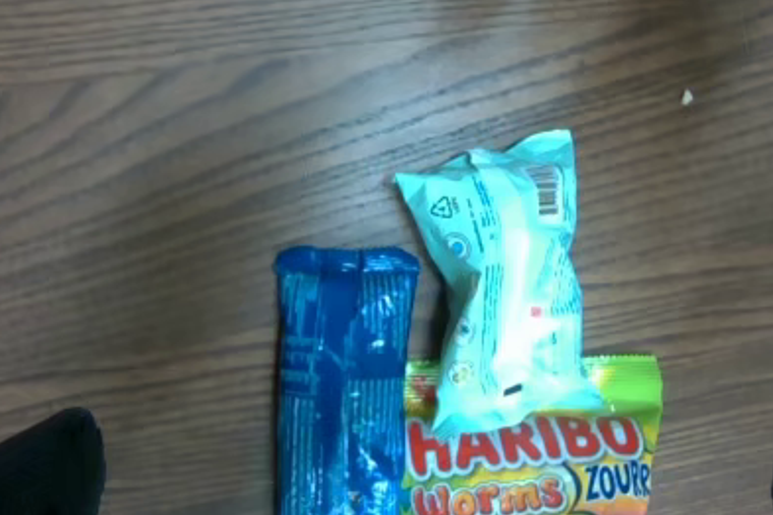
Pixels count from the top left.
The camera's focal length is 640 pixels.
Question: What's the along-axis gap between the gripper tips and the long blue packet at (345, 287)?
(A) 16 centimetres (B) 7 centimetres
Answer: A

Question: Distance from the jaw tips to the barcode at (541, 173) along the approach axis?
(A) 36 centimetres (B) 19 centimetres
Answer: B

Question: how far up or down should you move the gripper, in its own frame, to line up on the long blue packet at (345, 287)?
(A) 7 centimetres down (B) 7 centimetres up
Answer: A

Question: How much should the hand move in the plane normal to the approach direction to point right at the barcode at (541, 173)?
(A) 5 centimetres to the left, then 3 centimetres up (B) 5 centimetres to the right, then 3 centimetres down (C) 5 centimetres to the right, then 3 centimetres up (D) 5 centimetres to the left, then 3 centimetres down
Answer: B

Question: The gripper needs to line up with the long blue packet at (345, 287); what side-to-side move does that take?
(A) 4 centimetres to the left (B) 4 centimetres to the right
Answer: A

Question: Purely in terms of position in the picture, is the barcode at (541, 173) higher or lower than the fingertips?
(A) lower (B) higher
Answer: B

